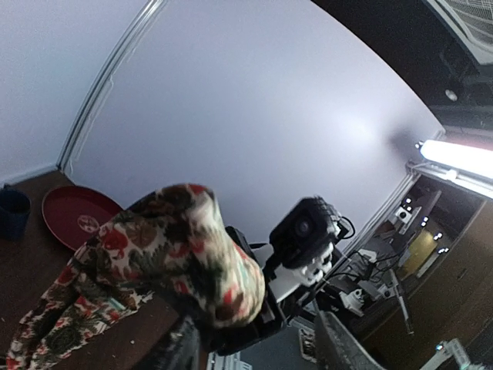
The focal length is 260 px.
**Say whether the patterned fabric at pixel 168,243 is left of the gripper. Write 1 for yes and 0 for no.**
1

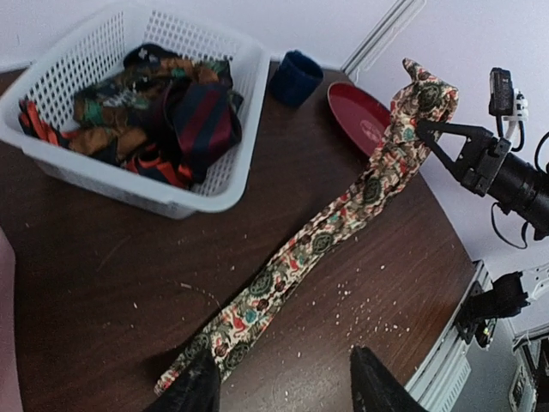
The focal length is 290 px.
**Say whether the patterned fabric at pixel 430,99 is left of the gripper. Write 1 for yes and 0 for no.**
0

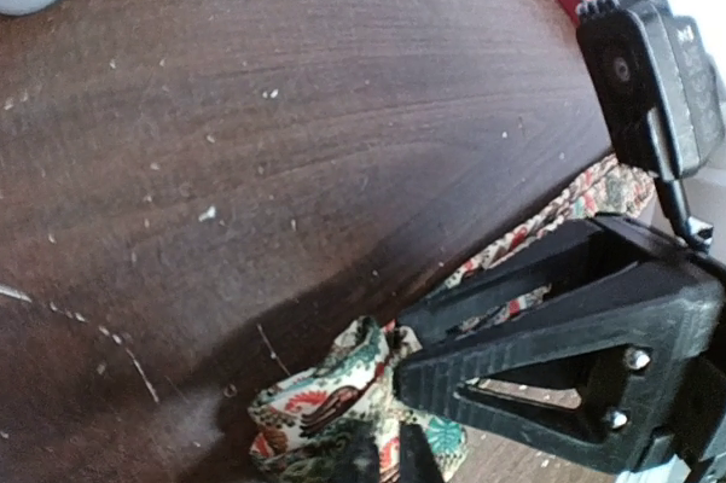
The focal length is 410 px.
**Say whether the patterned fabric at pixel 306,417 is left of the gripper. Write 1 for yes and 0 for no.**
1

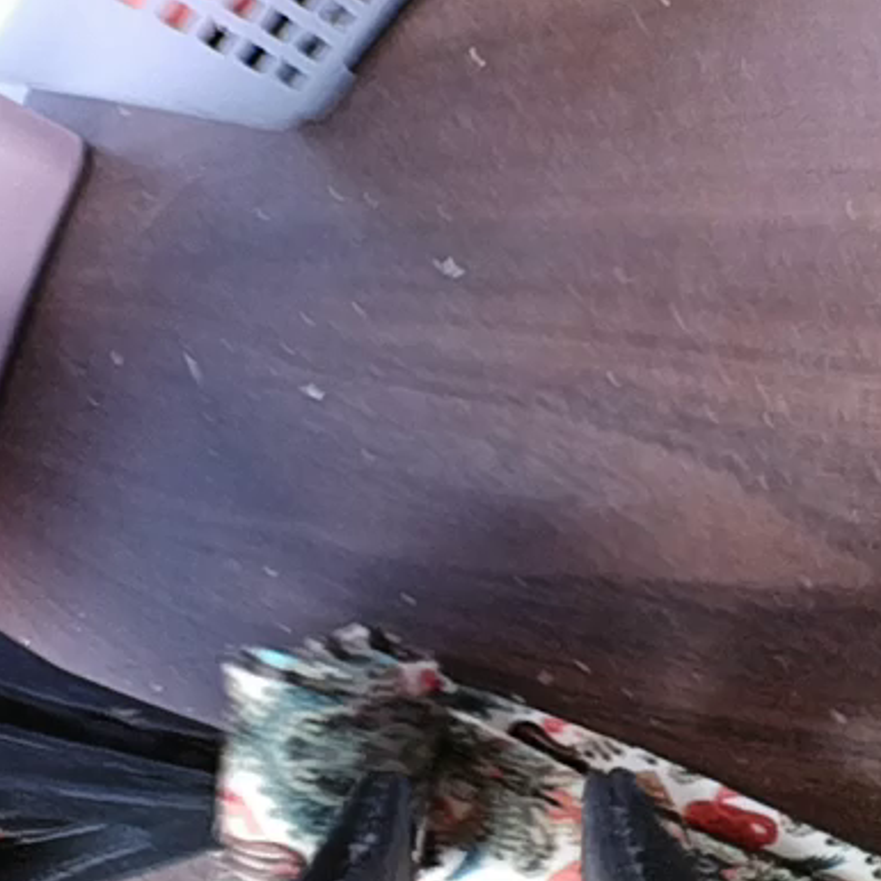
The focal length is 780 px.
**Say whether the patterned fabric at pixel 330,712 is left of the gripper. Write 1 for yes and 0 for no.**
1

